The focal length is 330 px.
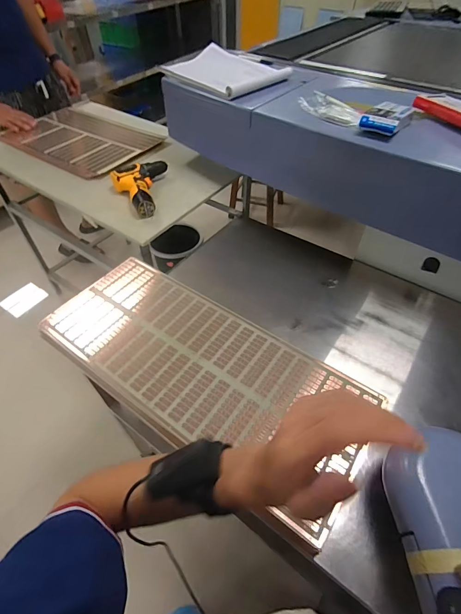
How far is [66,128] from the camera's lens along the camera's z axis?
3.767 ft

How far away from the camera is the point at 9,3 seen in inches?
42.87

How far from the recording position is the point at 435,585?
1.135 ft

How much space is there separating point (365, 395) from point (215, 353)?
0.882ft

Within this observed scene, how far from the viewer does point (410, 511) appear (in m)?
0.393

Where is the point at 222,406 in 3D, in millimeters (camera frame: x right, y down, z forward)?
(-13, 166, 545)

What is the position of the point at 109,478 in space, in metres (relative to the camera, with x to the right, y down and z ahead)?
(-0.130, 0.185, 0.353)

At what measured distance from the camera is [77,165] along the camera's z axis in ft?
3.244

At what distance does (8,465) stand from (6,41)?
2.109m

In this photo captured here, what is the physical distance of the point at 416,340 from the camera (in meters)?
0.656

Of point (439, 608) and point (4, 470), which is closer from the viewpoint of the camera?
point (439, 608)

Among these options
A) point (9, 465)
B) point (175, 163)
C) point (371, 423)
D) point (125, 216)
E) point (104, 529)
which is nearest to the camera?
point (371, 423)

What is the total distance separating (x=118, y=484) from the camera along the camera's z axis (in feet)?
1.148

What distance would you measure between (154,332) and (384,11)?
1.651 meters

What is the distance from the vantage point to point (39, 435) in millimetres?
2003

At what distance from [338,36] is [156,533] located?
1676 mm

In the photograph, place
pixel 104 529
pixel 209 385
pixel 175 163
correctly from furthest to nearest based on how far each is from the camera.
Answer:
pixel 175 163 → pixel 209 385 → pixel 104 529

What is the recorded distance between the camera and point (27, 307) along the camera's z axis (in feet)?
5.362

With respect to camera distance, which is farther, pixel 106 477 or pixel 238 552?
pixel 238 552

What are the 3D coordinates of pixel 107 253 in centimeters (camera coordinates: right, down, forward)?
(-65.9, -28.7, 176.5)

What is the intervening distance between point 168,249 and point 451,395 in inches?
45.65

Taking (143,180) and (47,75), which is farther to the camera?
(47,75)

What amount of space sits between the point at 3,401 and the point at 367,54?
2911mm
